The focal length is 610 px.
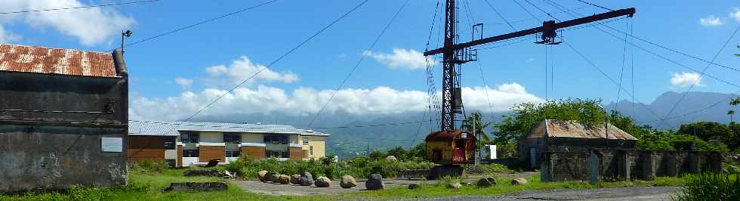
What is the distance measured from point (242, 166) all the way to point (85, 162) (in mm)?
14747

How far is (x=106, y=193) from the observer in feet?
71.5

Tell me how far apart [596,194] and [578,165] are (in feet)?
26.3

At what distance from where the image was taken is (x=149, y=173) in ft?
114

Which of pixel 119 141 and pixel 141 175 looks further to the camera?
pixel 141 175

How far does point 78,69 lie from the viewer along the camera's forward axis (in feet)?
77.8

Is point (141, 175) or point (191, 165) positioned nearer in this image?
point (141, 175)

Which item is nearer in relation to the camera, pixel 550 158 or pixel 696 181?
pixel 696 181

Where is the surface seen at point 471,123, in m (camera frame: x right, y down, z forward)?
(11.36, 2.58, 68.69)

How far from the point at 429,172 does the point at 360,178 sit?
460 cm

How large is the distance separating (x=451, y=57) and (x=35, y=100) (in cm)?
3903

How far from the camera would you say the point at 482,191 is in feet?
81.2

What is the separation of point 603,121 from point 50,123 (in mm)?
48973

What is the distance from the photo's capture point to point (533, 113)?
221 ft

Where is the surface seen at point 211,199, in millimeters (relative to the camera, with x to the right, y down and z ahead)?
(-5403, 3365, 20969)

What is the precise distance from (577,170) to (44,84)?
23.9 metres

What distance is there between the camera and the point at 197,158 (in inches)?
2530

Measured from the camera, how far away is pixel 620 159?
3116 centimetres

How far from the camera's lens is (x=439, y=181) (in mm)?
29594

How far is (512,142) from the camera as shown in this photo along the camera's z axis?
233 ft

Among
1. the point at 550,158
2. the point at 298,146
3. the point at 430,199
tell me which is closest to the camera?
the point at 430,199

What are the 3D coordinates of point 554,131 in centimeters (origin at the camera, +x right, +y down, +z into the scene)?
(1465, 243, 4872)

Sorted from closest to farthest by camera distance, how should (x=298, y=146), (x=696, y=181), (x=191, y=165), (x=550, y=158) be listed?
(x=696, y=181) < (x=550, y=158) < (x=191, y=165) < (x=298, y=146)
